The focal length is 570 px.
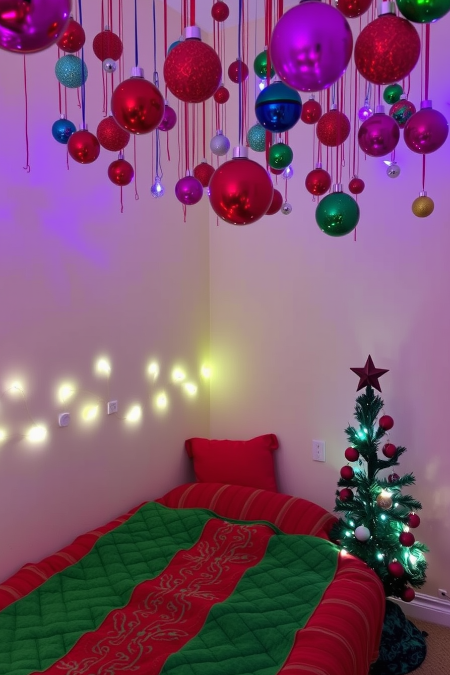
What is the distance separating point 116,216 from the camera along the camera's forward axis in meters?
2.71

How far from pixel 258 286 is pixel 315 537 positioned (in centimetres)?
136

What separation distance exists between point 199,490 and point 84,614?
98cm

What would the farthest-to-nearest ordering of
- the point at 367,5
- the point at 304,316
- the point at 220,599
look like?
1. the point at 304,316
2. the point at 220,599
3. the point at 367,5

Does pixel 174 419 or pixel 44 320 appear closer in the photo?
pixel 44 320

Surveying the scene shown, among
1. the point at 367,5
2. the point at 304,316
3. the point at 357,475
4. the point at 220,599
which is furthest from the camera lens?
the point at 304,316

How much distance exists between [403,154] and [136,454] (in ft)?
6.40

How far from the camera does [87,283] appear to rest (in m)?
2.55

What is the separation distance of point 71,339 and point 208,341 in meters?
1.06

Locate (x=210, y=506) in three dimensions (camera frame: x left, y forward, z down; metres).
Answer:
(0.07, 2.80, 0.84)

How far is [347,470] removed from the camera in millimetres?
2492

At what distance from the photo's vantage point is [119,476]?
2.76 m

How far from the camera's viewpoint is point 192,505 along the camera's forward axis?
112 inches

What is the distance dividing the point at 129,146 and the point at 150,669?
223 cm

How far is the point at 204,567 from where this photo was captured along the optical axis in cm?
234

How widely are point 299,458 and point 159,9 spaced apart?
2446mm

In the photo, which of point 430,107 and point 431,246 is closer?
point 430,107

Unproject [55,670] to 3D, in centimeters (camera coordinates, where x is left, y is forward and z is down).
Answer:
(51, 169, 100)

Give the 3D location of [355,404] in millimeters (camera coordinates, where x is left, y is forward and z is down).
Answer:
(-659, 2857, 336)

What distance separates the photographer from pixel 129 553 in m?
2.40

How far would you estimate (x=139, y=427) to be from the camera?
113 inches

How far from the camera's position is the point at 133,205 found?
281 centimetres

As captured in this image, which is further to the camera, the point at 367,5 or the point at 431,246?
the point at 431,246
